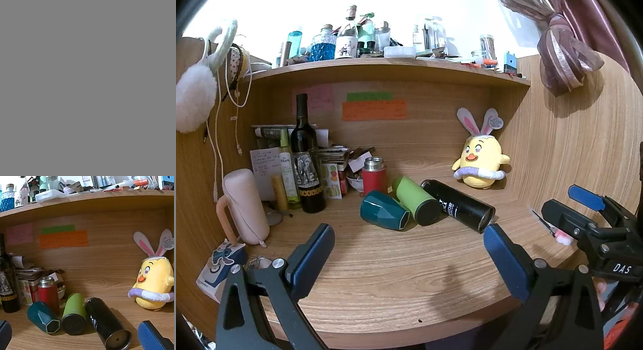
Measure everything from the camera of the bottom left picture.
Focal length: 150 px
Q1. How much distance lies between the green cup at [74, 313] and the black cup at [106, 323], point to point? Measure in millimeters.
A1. 87

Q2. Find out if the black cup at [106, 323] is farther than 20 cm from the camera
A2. Yep.

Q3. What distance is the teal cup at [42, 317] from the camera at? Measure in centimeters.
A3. 35.9

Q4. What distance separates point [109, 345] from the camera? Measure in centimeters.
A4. 27.5

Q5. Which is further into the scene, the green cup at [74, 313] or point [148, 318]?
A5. point [148, 318]

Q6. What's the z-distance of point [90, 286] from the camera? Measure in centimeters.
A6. 61.6

